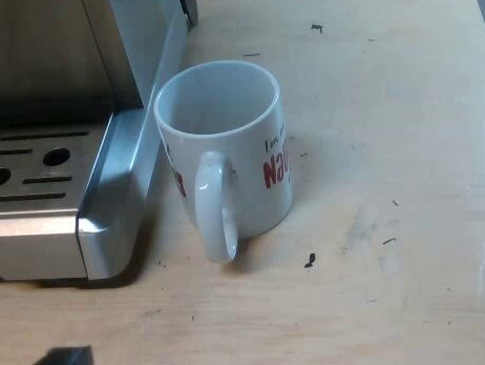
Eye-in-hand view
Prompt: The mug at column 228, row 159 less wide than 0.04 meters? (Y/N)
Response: N

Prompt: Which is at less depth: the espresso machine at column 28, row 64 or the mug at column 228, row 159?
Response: The mug

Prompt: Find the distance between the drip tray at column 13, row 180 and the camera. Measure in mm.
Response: Around 435 millimeters

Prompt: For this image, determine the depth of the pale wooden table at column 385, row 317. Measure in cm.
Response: Around 40.0 centimeters

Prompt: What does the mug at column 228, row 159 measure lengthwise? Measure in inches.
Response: Around 4.8 inches

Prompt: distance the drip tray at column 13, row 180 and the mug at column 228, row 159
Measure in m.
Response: Around 0.153 meters

